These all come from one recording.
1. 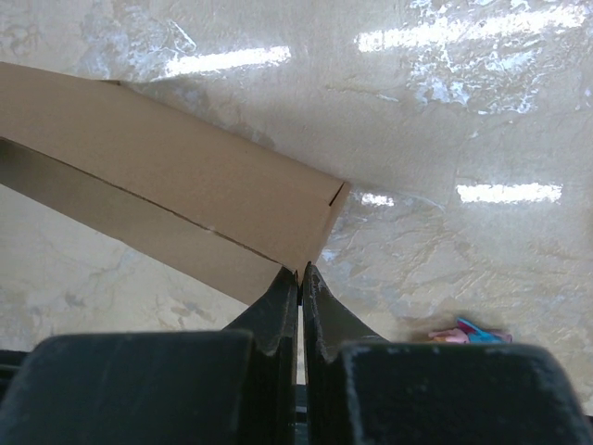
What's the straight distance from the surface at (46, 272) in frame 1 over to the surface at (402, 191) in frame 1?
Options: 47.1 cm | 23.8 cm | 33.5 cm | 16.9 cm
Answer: 33.5 cm
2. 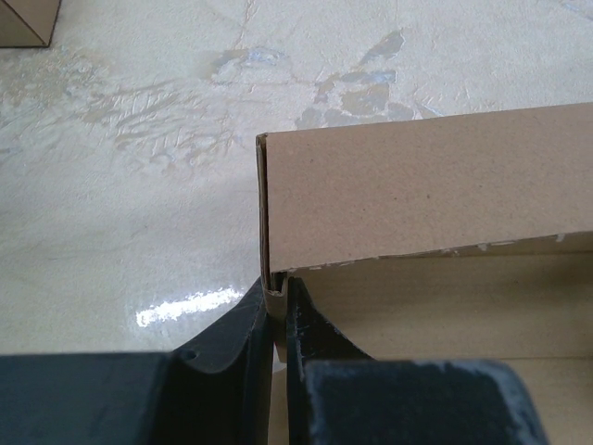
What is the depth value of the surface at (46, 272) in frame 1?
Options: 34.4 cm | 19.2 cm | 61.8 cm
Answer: 34.4 cm
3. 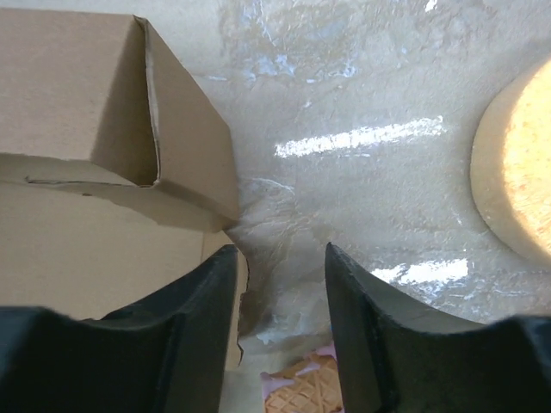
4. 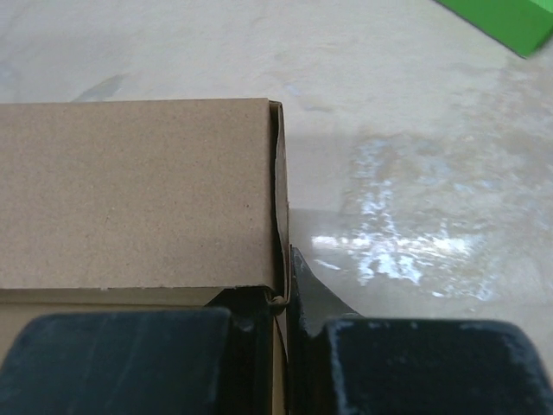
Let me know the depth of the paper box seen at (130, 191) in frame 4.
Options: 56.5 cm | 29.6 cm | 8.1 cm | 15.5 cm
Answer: 8.1 cm
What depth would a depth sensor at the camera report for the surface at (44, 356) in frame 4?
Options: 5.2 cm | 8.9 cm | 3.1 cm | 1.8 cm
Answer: 3.1 cm
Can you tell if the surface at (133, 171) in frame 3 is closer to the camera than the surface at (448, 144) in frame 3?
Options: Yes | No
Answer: Yes
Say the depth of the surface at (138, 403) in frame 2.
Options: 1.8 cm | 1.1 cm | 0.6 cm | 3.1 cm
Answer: 3.1 cm
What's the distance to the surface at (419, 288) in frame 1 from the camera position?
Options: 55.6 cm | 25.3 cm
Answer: 25.3 cm
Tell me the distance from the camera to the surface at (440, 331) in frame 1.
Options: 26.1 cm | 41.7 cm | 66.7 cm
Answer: 26.1 cm
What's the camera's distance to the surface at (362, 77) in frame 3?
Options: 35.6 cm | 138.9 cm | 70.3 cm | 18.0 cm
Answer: 18.0 cm
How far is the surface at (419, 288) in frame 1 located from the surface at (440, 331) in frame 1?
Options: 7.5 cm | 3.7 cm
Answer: 3.7 cm
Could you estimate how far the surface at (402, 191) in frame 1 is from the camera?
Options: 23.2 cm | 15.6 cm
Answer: 23.2 cm
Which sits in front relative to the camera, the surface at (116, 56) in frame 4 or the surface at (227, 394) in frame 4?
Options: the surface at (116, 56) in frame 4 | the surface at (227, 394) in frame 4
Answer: the surface at (227, 394) in frame 4
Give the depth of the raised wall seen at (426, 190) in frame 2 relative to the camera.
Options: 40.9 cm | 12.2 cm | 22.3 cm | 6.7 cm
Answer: 12.2 cm
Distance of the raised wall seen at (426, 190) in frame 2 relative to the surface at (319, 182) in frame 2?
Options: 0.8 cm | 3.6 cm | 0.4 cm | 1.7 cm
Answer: 3.6 cm
